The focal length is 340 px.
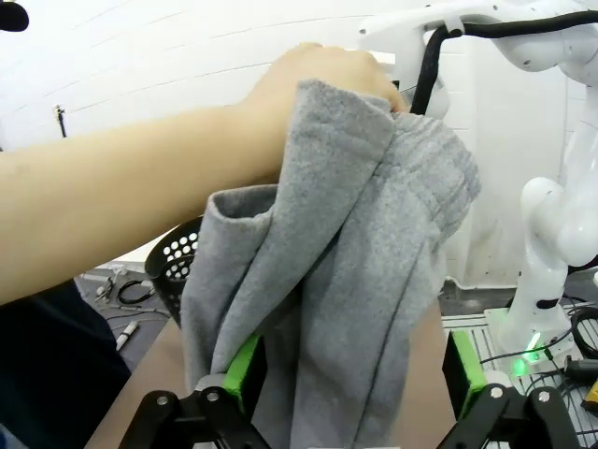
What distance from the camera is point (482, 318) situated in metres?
0.783

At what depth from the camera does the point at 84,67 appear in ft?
5.574

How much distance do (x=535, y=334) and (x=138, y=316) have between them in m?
2.173

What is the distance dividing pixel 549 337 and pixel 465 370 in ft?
2.494

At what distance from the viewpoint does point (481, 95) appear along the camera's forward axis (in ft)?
4.695

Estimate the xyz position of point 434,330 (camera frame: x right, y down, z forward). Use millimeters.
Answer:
(265, 197, 597)

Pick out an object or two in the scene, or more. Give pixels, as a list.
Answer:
- pants (355, 282)

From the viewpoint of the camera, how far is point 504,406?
0.074 meters

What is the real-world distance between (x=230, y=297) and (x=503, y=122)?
181.9cm

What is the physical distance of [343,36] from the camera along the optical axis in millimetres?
1456

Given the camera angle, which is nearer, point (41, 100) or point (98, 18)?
point (98, 18)

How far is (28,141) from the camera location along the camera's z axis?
2.021 m

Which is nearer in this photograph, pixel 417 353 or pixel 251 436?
pixel 251 436

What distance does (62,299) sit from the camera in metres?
0.455

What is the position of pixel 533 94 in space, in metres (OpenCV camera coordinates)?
(1.226, -0.700, 1.359)

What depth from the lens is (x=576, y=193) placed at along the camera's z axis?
1.508 feet

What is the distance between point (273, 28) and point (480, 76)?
3.490 feet
